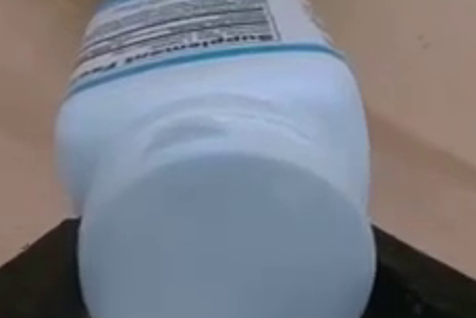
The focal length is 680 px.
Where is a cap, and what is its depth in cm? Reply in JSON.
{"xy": [225, 271], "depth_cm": 8.6}
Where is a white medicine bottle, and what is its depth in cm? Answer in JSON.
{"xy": [221, 198], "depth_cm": 8.4}
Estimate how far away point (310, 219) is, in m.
0.084
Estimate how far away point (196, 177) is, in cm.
8.3
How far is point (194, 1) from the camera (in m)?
0.119
